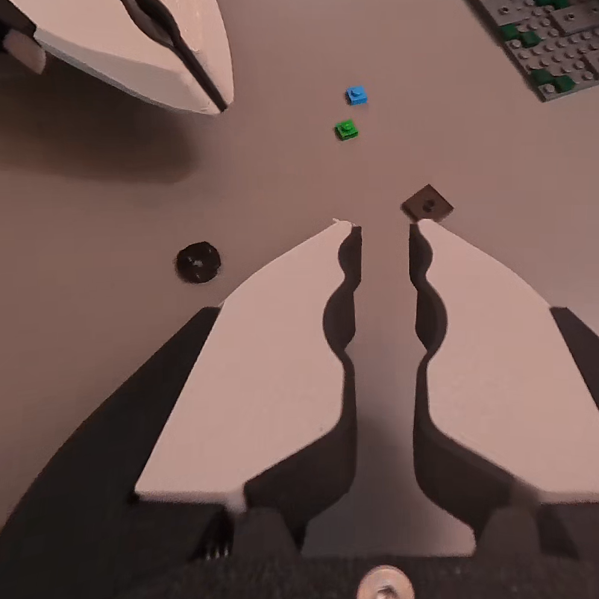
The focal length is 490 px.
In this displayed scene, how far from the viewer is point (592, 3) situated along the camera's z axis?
22.9 centimetres

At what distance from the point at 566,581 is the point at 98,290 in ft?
0.603

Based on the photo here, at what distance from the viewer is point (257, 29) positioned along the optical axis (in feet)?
0.792

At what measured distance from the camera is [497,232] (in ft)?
0.641

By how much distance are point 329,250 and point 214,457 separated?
0.054m

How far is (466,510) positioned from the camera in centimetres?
7.1

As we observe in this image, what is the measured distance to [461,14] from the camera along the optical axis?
23.9cm

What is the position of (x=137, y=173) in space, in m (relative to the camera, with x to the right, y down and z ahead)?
(-0.065, -0.055, 0.216)

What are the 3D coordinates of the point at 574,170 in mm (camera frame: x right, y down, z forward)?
(129, -60, 203)

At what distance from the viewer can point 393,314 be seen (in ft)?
0.615

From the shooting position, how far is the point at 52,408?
0.609 ft

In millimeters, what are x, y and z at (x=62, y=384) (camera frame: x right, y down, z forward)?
(-78, 27, 188)

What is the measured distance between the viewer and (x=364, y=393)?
0.178 meters

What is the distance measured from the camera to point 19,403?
0.187 meters
